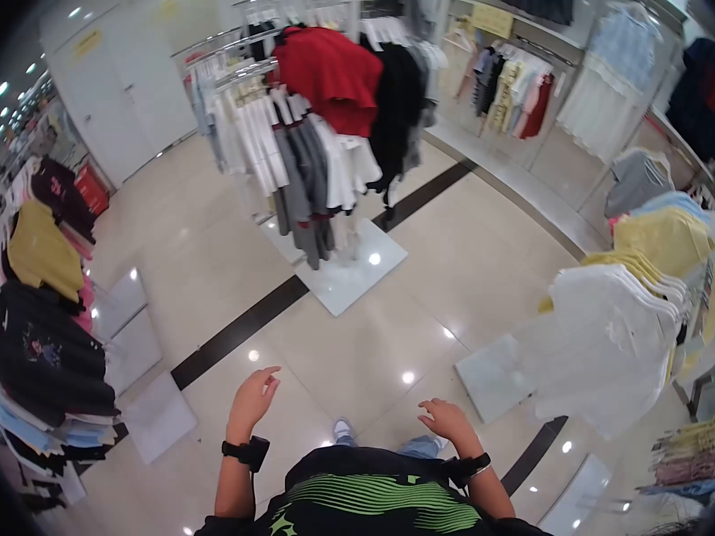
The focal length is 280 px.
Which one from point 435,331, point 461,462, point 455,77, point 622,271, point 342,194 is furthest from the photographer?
point 455,77

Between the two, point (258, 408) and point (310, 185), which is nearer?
point (258, 408)

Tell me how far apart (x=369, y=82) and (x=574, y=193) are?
2068mm

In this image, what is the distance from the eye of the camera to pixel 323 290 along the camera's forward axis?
1592 millimetres

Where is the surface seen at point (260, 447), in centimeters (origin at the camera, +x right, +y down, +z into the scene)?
(-17.2, 31.0, 38.7)

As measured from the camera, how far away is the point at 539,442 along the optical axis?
112.1 cm

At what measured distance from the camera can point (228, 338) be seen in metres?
1.466

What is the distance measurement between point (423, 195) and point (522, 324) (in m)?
1.478

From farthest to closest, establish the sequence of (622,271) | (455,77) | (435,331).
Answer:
1. (455,77)
2. (435,331)
3. (622,271)

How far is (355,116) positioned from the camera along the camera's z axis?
0.628 m

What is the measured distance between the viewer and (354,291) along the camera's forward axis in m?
1.579

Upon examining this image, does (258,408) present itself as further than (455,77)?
No

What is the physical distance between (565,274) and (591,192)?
5.322 feet

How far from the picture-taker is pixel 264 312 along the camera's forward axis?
1.566m

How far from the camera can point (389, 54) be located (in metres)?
0.588

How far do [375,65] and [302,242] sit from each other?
638mm

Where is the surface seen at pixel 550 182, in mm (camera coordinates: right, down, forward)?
(1634, -725, 1853)

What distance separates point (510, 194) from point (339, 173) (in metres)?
2.027

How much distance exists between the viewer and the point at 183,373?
54.39 inches

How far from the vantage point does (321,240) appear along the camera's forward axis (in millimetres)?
1011

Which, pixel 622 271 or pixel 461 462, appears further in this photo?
pixel 622 271

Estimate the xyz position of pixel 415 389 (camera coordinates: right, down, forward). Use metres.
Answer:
(0.296, 0.634, 1.325)

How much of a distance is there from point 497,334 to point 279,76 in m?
1.594
